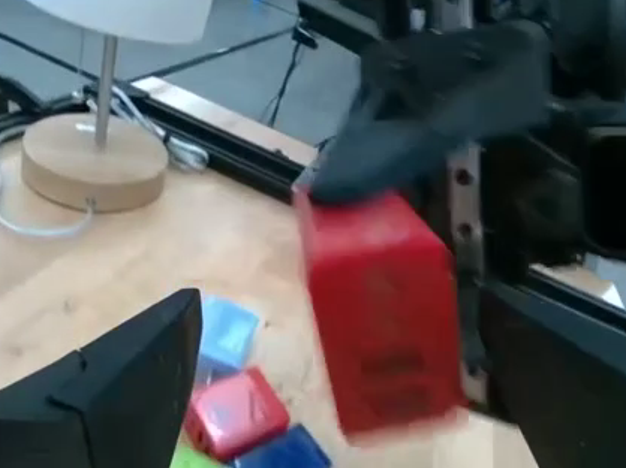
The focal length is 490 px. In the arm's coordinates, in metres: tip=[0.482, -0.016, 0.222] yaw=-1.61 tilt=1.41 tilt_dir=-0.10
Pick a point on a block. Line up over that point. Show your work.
Block: at (382, 311)
Where the gripper would land: (337, 303)
Offset right in the image ≈ 0.004 m
Offset up in the image ≈ -0.012 m
Image right, in the arm's axes = (cos(yaw), sin(yaw)) = (cos(-1.61), sin(-1.61)) = (-0.039, -0.999)
Image up, in the arm's axes = (-sin(yaw), cos(yaw)) = (0.999, -0.039)
Move = offset right * image right + offset up * image up = 0.004 * (-0.039, -0.999) + (-0.012) * (0.999, -0.039) = (-0.012, -0.004) m
New position = tip + move = (0.482, -0.016) + (-0.012, -0.004) = (0.470, -0.020) m
Distance to move = sqrt((-0.012)^2 + (-0.004)^2) = 0.013 m
Lined up before moving (within 0.02 m)? 0.013 < 0.02, so yes
